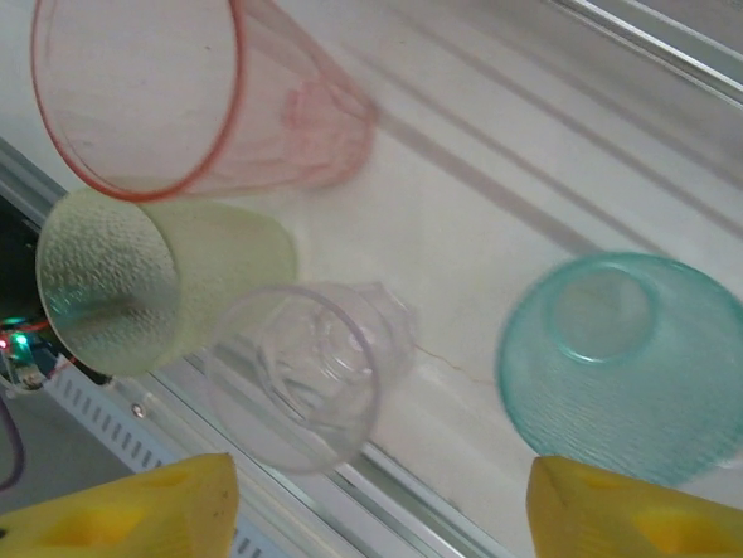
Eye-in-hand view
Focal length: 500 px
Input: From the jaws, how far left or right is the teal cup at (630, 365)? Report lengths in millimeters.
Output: 77 millimeters to the right.
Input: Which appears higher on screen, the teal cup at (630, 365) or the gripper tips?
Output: The teal cup at (630, 365).
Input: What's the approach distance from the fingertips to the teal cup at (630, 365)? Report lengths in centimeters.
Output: About 5.9 centimeters.
